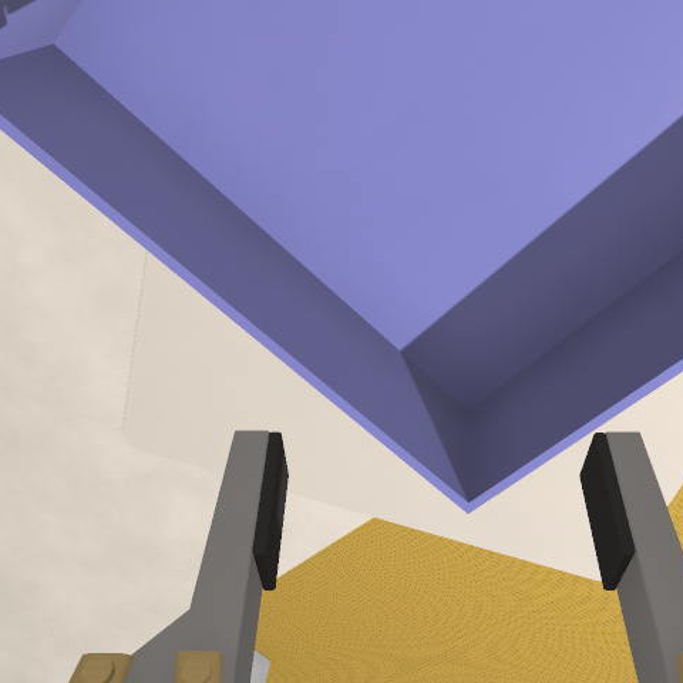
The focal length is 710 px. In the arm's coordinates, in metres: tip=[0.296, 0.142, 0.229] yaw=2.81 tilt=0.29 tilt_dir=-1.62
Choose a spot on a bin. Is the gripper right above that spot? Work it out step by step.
Bin: pixel (450, 188)
Going straight down, the gripper lands at: (449, 153)
Gap right in the picture ≈ 0.000 m
Gap up in the picture ≈ -0.017 m
Picture right, in the arm's axes = (cos(yaw), sin(yaw)) = (cos(2.81), sin(2.81)) = (-0.946, 0.326)
Picture up, in the arm's axes = (-sin(yaw), cos(yaw)) = (-0.326, -0.946)
Move = gap right · picture right + gap up · picture up = 0.000 · (-0.946, 0.326) + (-0.017) · (-0.326, -0.946) = (0.006, 0.016) m
New position = tip + move = (0.296, 0.142) + (0.006, 0.016) = (0.302, 0.158) m
Distance to move = √(0.006² + 0.016²) = 0.017 m
Lined up (within 0.02 m)? 0.017 < 0.02, so yes
